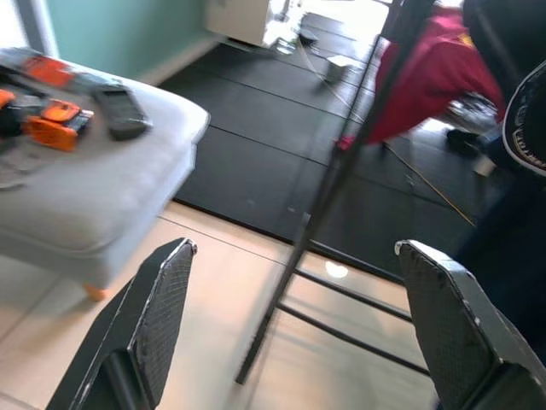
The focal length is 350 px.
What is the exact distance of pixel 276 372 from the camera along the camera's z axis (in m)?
0.77

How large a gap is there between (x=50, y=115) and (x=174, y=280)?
26.49 inches

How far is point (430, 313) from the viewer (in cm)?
8.8

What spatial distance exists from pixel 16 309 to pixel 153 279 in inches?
35.76

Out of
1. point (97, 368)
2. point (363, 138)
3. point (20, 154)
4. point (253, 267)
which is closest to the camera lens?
point (97, 368)

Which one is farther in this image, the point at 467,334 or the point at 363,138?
the point at 363,138

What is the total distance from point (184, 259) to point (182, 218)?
3.201ft

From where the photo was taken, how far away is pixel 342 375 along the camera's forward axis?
79.6 centimetres

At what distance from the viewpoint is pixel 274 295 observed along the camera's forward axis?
0.75 metres

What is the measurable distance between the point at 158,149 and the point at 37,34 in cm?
56.5

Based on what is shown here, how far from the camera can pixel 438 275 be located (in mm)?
87

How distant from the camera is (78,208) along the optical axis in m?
0.56

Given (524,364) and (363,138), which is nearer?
(524,364)

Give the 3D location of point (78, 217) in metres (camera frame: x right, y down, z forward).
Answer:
(-0.319, 0.024, 0.556)

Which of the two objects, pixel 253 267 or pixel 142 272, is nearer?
pixel 142 272

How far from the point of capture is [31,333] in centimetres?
74.0

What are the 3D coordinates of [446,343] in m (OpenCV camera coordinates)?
(0.040, 0.033, 0.079)

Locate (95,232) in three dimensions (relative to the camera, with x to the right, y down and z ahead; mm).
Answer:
(-293, 49, 560)

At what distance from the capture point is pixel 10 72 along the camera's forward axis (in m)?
0.79

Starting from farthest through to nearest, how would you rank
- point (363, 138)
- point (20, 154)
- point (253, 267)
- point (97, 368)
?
point (253, 267), point (20, 154), point (363, 138), point (97, 368)

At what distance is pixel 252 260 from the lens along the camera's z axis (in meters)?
0.97

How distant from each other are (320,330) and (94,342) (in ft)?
2.83
